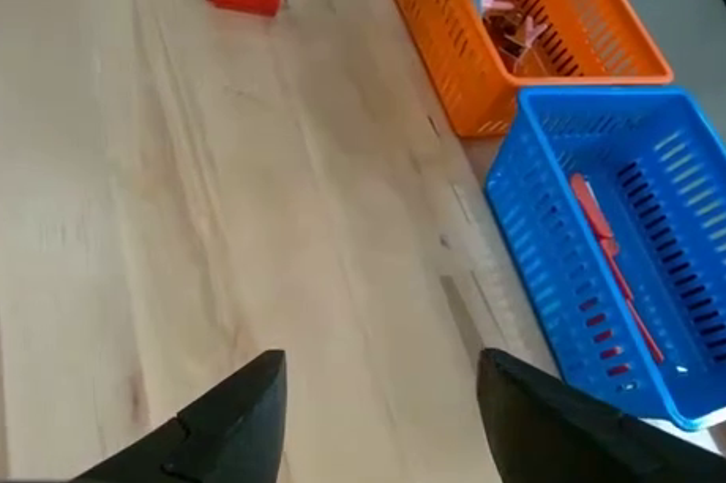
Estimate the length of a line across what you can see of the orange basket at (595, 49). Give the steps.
Real size ~ 12.6 cm
Edges: (426, 67), (668, 67)
Size in pixels = 668 - 426 = 242 px
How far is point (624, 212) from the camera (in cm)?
29.0
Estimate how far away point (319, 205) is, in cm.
23.9
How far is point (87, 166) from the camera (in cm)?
21.3
